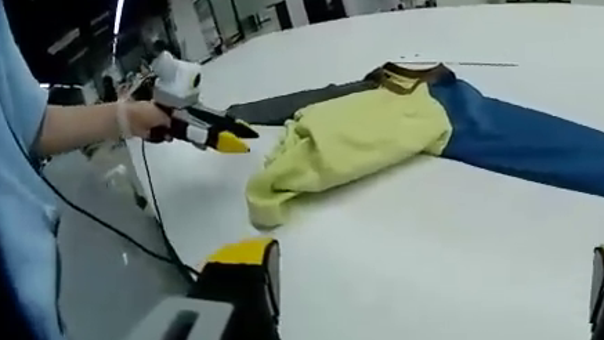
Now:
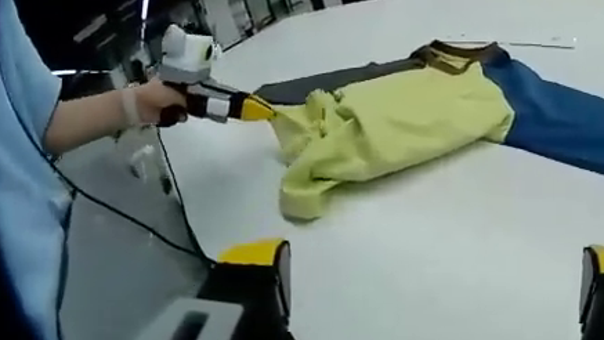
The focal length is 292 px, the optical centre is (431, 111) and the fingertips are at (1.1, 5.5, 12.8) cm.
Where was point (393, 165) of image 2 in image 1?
[342, 177]
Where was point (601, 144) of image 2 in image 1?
[536, 154]
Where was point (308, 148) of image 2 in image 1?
[270, 163]
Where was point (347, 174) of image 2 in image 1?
[304, 186]
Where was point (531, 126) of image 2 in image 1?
[467, 140]
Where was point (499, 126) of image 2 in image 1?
[437, 141]
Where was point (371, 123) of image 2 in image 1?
[324, 141]
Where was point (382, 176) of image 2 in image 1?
[333, 187]
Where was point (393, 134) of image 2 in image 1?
[343, 150]
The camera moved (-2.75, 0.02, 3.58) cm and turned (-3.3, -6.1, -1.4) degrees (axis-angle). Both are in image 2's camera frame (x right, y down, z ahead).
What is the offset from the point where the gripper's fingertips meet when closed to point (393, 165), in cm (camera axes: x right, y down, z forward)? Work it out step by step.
Same point in image 1: (342, 177)
Lens distortion: too large to triangulate
Estimated depth: about 28.2 cm
Right of the camera = (x - centre x) * depth / focal length = (393 - 431) * 28.2 / 292 = -3.7 cm
Down from the camera = (y - centre y) * depth / focal length = (165 - 111) * 28.2 / 292 = 5.2 cm
Offset = (right, down, depth) - fingertips = (-3.7, 5.2, 28.2) - (1.1, 5.5, 12.8) = (-4.8, -0.3, 15.4) cm
Between the fingers? no
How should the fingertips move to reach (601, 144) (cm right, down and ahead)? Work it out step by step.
Same point in image 1: (536, 154)
Lens distortion: too large to triangulate
Estimated depth: about 26.0 cm
Right of the camera: about 17.4 cm
Down from the camera: about 3.3 cm
Offset = (right, down, depth) - fingertips = (17.4, 3.3, 26.0) - (1.1, 5.5, 12.8) = (16.3, -2.2, 13.2) cm
Between the fingers? no
